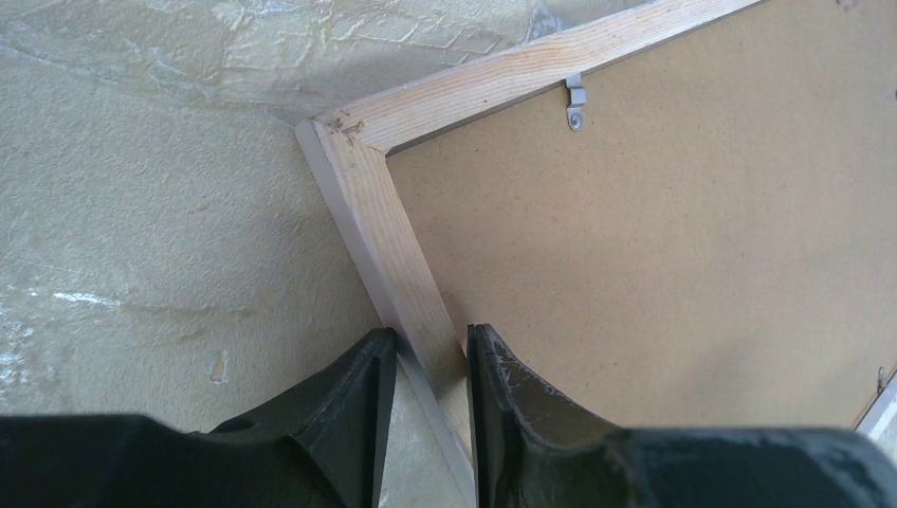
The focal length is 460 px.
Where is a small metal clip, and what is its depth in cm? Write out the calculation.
Location: (574, 82)
Edge pixels: (575, 74), (577, 130)
Span in the image = √((577 − 575)² + (130 − 74)²) = 56 px
True span ≈ 2.1 cm
Distance from the camera = focal length × true span ÷ span in the image = 460 × 2.1 ÷ 56 = 17.2 cm
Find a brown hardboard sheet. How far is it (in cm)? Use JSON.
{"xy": [664, 243], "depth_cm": 21.6}
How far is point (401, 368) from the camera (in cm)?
15.9
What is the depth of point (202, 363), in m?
0.127
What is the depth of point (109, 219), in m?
0.114
